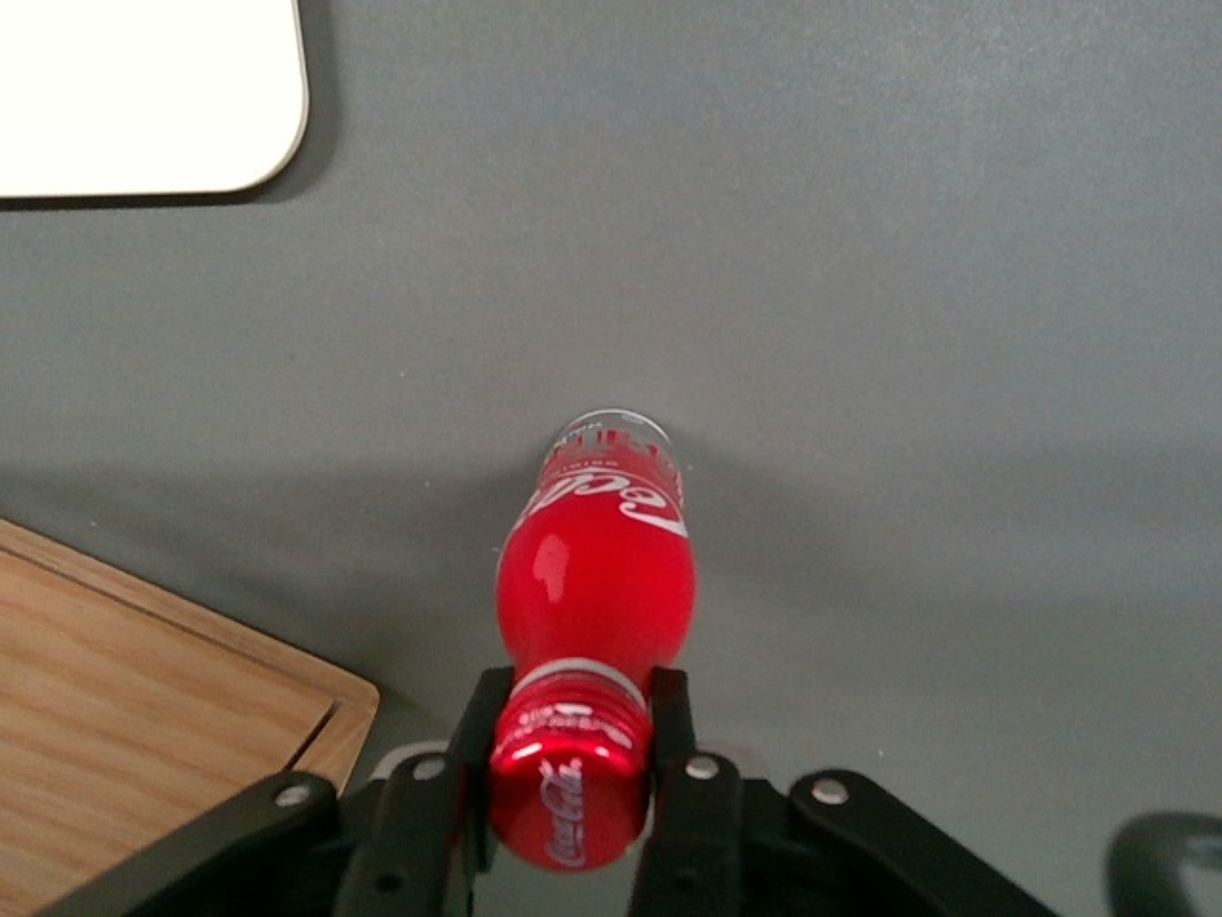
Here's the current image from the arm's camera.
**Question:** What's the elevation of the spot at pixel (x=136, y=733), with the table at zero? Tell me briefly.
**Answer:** It's 8.0 cm up.

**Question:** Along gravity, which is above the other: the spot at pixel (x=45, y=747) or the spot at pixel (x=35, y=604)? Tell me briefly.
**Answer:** It's the spot at pixel (x=45, y=747).

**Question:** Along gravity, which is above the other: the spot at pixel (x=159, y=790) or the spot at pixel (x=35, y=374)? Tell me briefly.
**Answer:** The spot at pixel (x=159, y=790) is higher.

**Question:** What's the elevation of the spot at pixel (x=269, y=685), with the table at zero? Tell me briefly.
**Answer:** It's 3.5 cm up.

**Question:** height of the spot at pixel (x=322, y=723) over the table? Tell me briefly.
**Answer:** It's 4.0 cm up.

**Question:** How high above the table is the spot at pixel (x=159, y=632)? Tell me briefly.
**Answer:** It's 3.1 cm up.

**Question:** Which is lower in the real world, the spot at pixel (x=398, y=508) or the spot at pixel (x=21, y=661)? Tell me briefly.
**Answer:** The spot at pixel (x=398, y=508) is lower.

